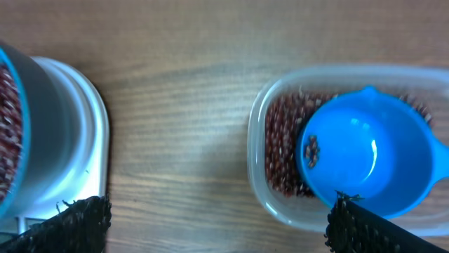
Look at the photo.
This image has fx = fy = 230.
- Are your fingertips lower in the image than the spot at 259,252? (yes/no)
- No.
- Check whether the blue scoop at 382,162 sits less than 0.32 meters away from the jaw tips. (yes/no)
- Yes
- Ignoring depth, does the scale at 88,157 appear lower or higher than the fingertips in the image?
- In the image, the scale at 88,157 appears higher than the fingertips.
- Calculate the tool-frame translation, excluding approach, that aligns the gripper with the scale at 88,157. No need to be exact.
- Go 5 inches to the left and 2 inches down.
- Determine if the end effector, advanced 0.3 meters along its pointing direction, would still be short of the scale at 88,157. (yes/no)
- No
